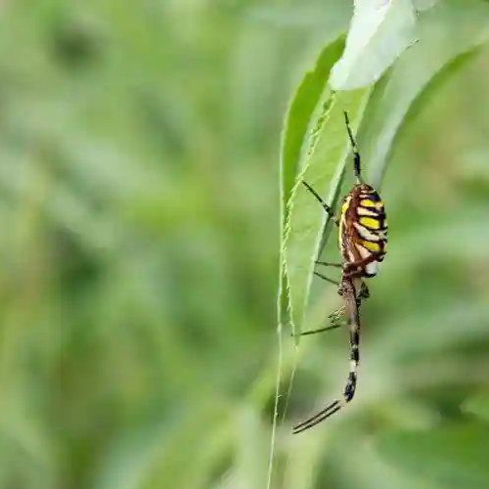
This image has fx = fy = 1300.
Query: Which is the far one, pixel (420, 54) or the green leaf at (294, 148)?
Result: pixel (420, 54)
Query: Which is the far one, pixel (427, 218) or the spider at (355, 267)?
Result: pixel (427, 218)
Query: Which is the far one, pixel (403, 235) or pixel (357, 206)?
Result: pixel (403, 235)
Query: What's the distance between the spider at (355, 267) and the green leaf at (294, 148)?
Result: 5.7 centimetres
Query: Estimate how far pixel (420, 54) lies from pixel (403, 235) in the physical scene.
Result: 12.9 centimetres
